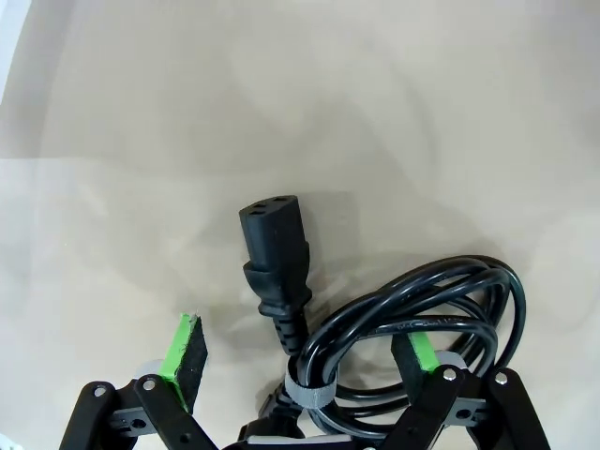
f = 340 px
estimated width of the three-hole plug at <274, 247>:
2 cm
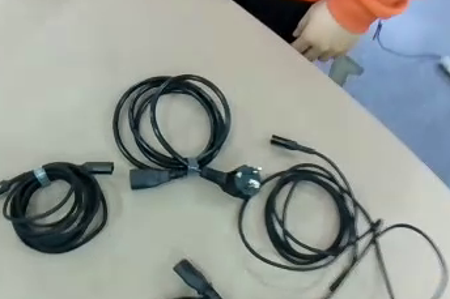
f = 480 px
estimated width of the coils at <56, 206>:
12 cm
